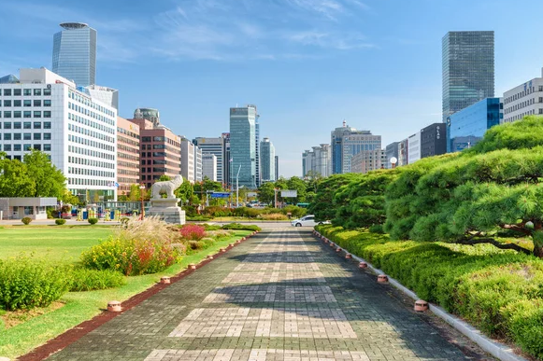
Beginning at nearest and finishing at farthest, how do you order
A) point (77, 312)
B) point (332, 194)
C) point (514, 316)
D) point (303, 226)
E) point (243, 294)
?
point (514, 316) → point (77, 312) → point (243, 294) → point (332, 194) → point (303, 226)

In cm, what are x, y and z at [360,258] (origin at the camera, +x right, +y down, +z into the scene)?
(370, 328, 1989)

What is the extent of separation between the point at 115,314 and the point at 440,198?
25.8 feet

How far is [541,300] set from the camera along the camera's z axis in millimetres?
7045

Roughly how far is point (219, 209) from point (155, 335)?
205 feet

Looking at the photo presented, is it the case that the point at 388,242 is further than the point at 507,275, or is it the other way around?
the point at 388,242

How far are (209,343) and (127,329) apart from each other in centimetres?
191

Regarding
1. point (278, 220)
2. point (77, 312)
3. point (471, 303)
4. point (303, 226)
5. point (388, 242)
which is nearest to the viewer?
point (471, 303)

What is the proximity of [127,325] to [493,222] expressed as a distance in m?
7.16

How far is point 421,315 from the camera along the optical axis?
32.2ft

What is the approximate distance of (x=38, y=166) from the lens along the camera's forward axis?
225 feet

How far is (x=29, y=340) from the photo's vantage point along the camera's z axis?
7.85m

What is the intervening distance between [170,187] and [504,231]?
1177 inches

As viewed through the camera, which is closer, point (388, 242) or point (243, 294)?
point (243, 294)

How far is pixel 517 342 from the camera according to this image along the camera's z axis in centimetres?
651

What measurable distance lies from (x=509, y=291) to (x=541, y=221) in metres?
2.56

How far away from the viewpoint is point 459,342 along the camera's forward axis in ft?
25.7

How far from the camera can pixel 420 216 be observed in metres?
11.8

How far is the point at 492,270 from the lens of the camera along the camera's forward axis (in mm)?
9020

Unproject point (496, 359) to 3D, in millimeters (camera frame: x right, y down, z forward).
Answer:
(3289, 2621, 6955)

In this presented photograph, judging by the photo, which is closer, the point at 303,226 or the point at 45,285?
the point at 45,285

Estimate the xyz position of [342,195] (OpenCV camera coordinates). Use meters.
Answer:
(4.44, 0.94, 29.79)

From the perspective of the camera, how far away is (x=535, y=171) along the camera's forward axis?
971 centimetres
